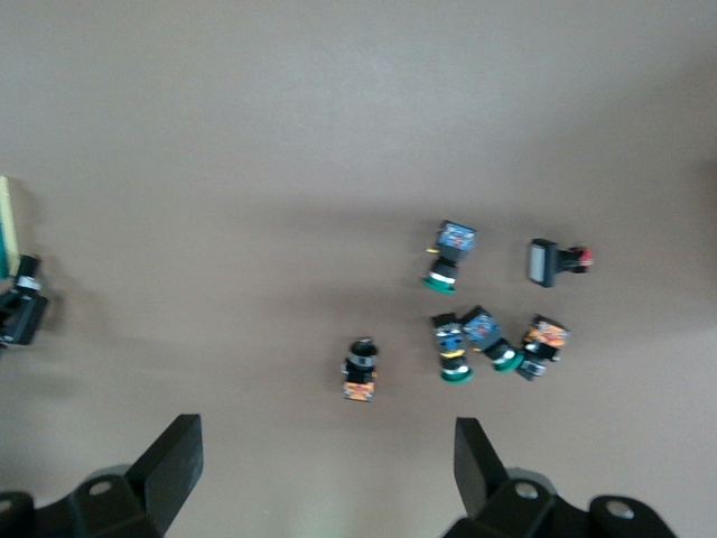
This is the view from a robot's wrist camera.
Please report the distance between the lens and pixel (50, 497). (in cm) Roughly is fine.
about 63cm
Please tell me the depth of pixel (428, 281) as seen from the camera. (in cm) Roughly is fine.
about 50cm
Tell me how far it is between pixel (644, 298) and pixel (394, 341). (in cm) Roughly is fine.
about 30cm
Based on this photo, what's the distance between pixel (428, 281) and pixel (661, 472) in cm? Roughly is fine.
about 42cm
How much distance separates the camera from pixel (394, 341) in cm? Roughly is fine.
about 54cm
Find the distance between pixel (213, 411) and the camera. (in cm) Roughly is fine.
about 58cm
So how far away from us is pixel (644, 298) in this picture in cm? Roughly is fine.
about 51cm
